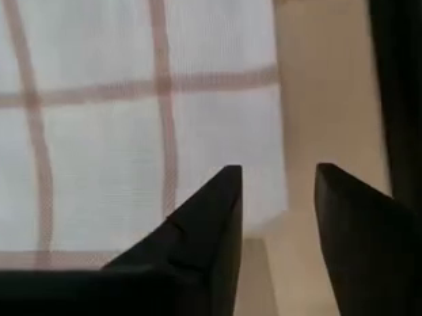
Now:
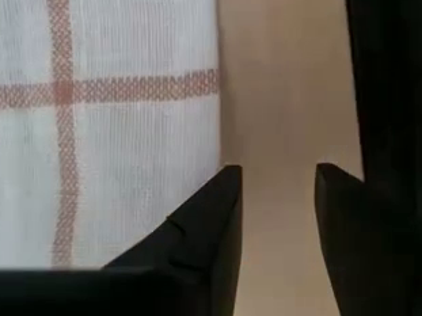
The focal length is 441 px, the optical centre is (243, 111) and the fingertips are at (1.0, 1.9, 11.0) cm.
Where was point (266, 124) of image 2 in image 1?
[313, 111]
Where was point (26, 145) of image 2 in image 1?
[136, 128]
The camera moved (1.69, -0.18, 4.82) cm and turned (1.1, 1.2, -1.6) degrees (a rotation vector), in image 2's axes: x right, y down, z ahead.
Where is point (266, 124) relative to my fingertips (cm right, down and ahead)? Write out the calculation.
Same point in image 1: (313, 111)
Lens distortion: small
With the camera's turn undone = (313, 111) rotated by (-1.1, -1.2, 1.6) degrees = (303, 121)
Shift in x = 303 - 266 = 37 px
Pixels from centre = 303 - 243 = 60 px
Depth = (focal length * move right - pixels from centre * move ahead) / shift = (441 * 1.69 - 60 * 4.82) / 37 = (745.29 - 289.2) / 37 = 456.09 / 37 = 12.3 cm
Right of the camera = (x - centre x) * depth / focal length = (266 - 243) * 12.3 / 441 = 0.6 cm
Down from the camera = (y - centre y) * depth / focal length = (124 - 111) * 12.3 / 441 = 0.4 cm
From the fingertips = (right, down, depth) - fingertips = (0.6, 0.4, 12.3) - (1.0, 1.9, 11.0) = (-0.4, -1.5, 1.3) cm
Between the fingers? no
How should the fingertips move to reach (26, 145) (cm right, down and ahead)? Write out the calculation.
Same point in image 1: (136, 128)
Lens distortion: small
With the camera's turn undone = (136, 128) rotated by (-1.1, -1.2, 1.6) degrees = (126, 133)
Shift in x = 126 - 26 = 100 px
Pixels from centre = 126 - 243 = -117 px
Depth = (focal length * move right - pixels from centre * move ahead) / shift = (441 * 1.69 - (-117) * 4.82) / 100 = (745.29 - (-563.94)) / 100 = 1309.23 / 100 = 13.1 cm
Right of the camera = (x - centre x) * depth / focal length = (26 - 243) * 13.1 / 441 = -6.4 cm
Down from the camera = (y - centre y) * depth / focal length = (145 - 111) * 13.1 / 441 = 1.0 cm
From the fingertips = (right, down, depth) - fingertips = (-6.4, 1.0, 13.1) - (1.0, 1.9, 11.0) = (-7.4, -0.9, 2.1) cm
Between the fingers? no
